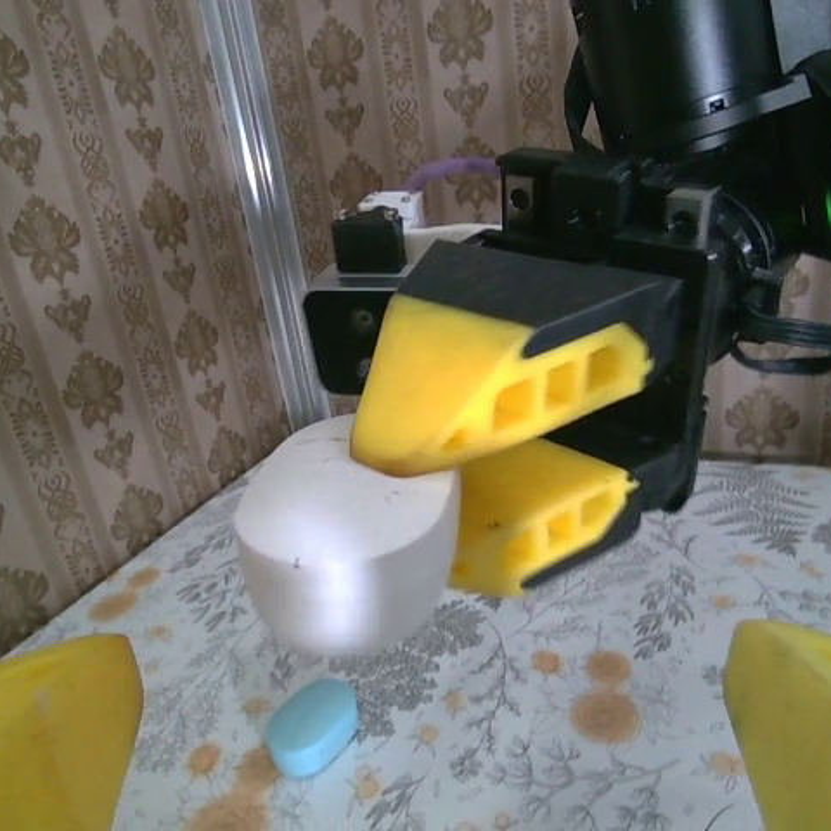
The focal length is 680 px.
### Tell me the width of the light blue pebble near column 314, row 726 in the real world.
2.3 inches.

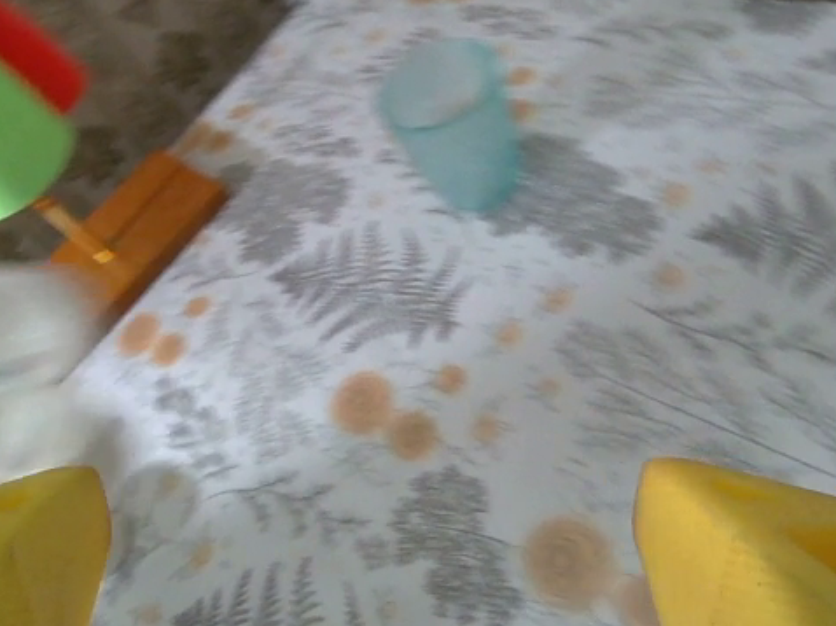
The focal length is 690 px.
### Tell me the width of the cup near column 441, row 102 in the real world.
2.8 inches.

